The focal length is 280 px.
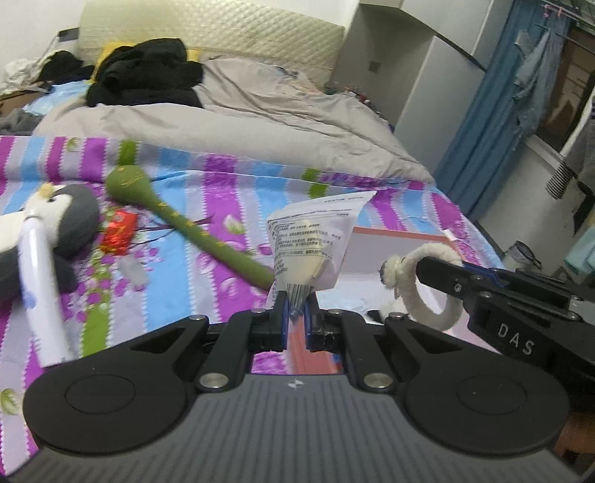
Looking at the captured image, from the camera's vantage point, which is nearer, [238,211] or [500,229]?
[238,211]

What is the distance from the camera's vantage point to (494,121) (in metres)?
1.717

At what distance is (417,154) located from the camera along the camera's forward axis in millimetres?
2096

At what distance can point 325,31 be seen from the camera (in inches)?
61.55

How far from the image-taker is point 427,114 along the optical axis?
1.822 meters

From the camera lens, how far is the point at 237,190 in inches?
24.68

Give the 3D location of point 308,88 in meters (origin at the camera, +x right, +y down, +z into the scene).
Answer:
(0.053, -0.661, 1.149)

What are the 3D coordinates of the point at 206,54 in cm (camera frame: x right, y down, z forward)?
(-57.6, -115.1, 144.2)

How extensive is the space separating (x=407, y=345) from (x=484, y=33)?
8.050ft

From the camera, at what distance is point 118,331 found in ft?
1.050

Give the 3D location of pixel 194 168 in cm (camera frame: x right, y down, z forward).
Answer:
(-24.2, -15.4, 61.5)

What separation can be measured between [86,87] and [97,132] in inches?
35.40

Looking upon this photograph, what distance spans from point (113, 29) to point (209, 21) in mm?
641

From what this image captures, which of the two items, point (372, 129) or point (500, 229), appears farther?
point (500, 229)

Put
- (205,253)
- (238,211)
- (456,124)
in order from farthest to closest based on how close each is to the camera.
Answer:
(456,124) → (238,211) → (205,253)

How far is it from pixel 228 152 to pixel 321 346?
62.1cm

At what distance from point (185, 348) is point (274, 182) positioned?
0.609m

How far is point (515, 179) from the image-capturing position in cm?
173.2

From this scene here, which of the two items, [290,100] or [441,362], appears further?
[290,100]

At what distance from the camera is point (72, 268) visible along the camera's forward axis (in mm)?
336

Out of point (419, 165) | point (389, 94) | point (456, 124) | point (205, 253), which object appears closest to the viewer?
point (205, 253)

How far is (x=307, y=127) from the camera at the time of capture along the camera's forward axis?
0.894m

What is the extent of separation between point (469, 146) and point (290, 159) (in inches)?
81.67
